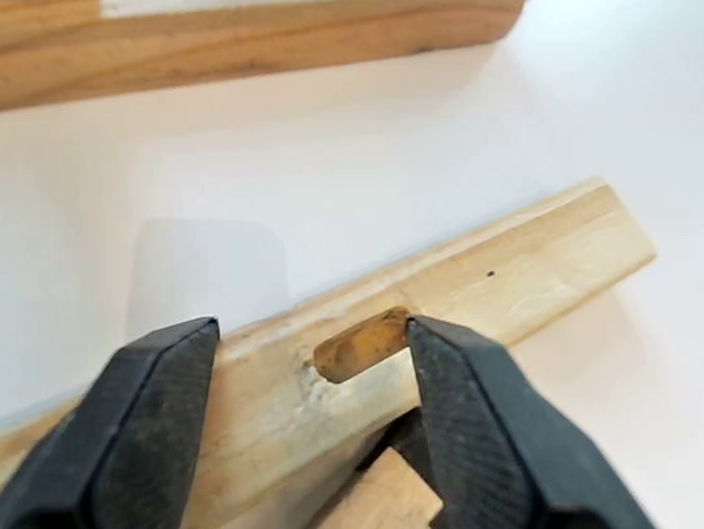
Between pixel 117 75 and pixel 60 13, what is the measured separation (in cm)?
2.2

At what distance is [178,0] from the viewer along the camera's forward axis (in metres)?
0.129

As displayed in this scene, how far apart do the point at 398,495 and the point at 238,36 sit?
0.154 metres

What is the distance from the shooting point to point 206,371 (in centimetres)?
8.6

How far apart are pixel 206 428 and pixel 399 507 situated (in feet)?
0.175

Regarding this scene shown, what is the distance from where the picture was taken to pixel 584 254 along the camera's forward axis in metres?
0.145

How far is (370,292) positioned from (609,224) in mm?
98

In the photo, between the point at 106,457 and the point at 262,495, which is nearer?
the point at 106,457

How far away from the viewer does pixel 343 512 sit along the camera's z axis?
95 millimetres

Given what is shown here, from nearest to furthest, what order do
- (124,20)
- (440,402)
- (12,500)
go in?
(12,500)
(440,402)
(124,20)

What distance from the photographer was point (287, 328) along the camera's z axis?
10.5cm

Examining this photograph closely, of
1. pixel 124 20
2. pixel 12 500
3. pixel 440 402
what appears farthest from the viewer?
pixel 124 20

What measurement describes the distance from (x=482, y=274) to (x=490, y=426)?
0.251ft

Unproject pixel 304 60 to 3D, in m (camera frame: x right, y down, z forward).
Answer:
(-0.019, -0.079, 0.164)

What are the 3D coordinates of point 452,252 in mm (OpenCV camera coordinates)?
(32, -4, 131)

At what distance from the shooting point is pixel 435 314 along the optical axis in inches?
4.67

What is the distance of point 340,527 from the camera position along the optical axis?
9.3 cm

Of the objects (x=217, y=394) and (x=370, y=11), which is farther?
(x=370, y=11)

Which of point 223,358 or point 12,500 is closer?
point 12,500

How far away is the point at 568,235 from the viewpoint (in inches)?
5.77

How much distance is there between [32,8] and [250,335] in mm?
113

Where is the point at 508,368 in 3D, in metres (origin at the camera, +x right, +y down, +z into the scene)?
(0.027, 0.018, 0.069)

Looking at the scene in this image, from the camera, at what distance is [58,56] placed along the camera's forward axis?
12.3cm
